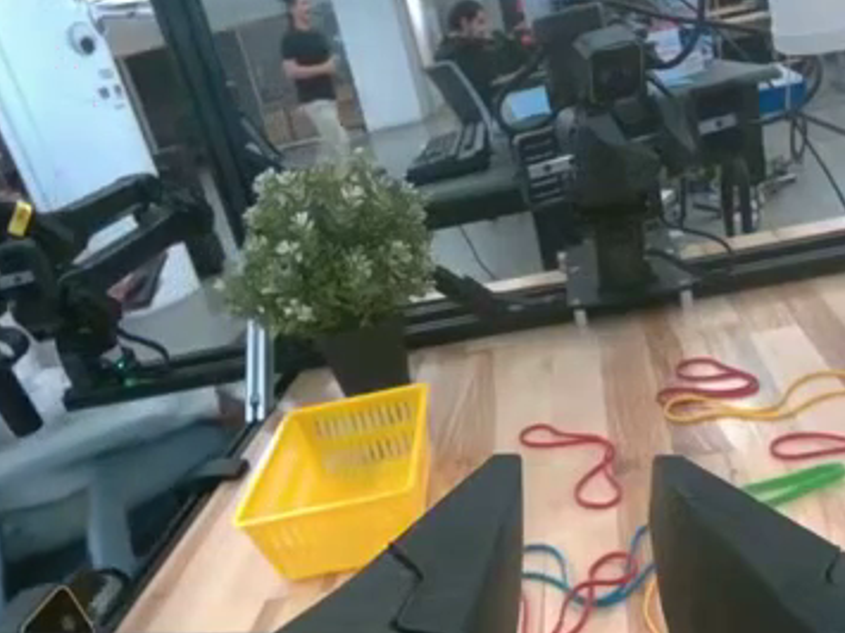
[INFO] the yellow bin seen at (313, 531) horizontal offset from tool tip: 0.132 metres to the left.
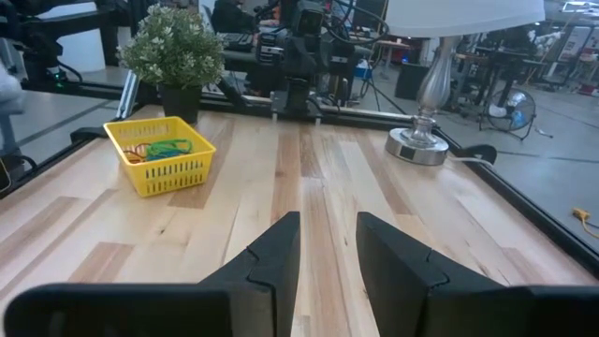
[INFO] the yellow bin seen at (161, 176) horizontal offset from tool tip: 0.191 metres to the left.
